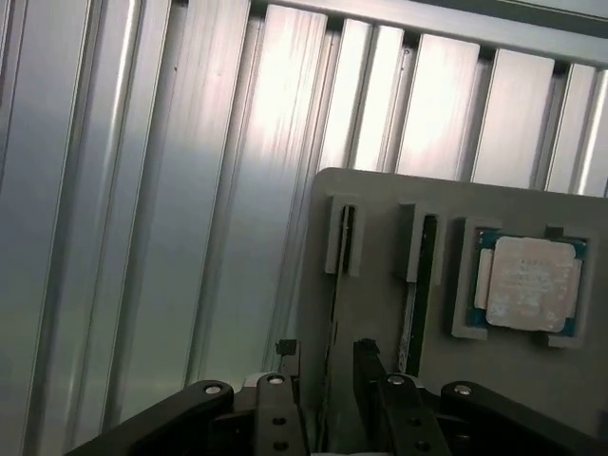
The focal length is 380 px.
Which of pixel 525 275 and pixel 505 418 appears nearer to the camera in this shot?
pixel 505 418

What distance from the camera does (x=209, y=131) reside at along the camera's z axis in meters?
0.19

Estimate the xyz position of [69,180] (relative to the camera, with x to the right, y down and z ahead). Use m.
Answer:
(-0.121, -0.027, 0.193)

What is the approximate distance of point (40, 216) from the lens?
19.3 cm

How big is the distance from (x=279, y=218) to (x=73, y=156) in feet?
0.37

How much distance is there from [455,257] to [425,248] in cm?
2.6

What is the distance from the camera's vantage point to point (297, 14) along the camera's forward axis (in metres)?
0.19

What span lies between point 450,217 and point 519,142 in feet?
0.19

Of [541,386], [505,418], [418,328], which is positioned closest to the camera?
[505,418]

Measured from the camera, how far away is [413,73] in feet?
0.62

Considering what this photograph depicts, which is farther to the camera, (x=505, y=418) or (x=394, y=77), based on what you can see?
(x=394, y=77)

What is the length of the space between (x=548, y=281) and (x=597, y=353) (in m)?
0.05

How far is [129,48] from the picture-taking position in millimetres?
189

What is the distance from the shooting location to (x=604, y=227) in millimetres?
186

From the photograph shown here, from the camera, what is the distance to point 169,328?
0.20 m

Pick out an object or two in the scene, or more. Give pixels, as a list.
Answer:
- ram (333, 286)

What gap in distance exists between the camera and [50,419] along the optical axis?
0.20 m

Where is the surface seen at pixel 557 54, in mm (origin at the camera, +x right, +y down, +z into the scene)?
(131, -92, 190)
